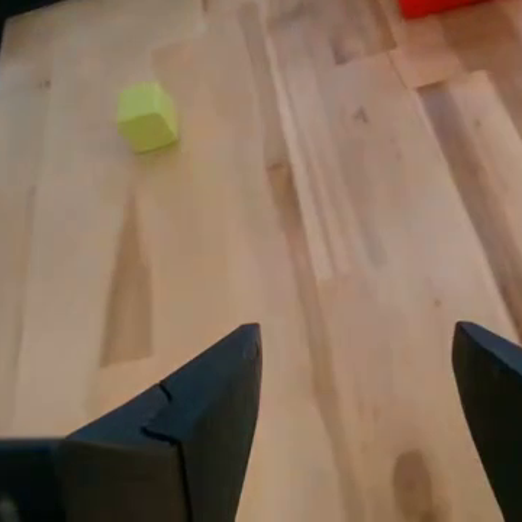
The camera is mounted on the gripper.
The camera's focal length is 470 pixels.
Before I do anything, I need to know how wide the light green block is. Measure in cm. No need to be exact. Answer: 4 cm
